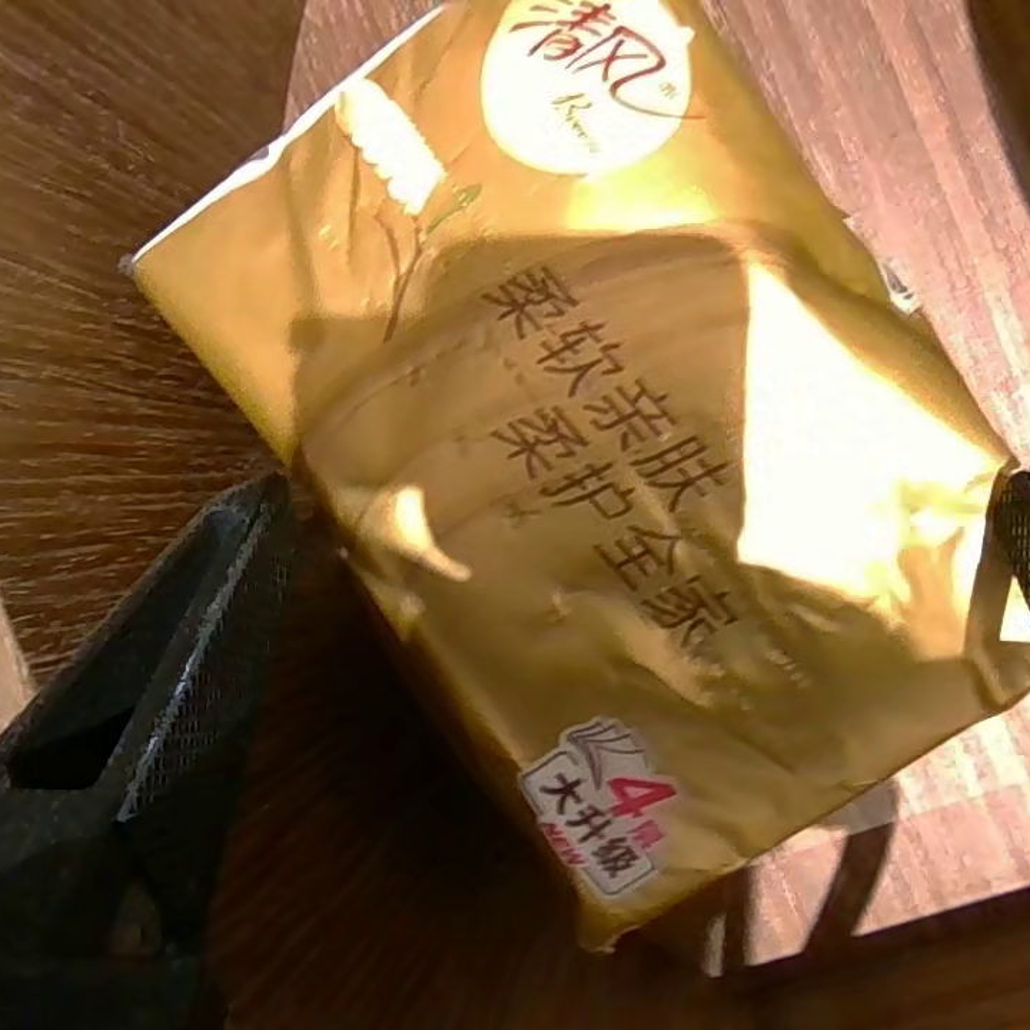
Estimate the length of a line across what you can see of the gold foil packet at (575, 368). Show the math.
True span ≈ 12.5 cm
Opposite edges: (368, 63), (861, 790)
Apparent span = sqrt((861 - 368)^2 + (790 - 63)^2) = 878 px
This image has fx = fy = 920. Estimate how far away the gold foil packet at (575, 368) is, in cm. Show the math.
Depth = focal length * true span / apparent span = 920 * 12.5 / 878 = 13.1 cm
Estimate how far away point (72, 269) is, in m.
0.14
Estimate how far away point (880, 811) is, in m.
0.19
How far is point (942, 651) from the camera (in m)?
0.12
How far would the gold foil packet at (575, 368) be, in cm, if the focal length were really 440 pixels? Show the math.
Depth = focal length * true span / apparent span = 440 * 12.5 / 878 = 6.3 cm
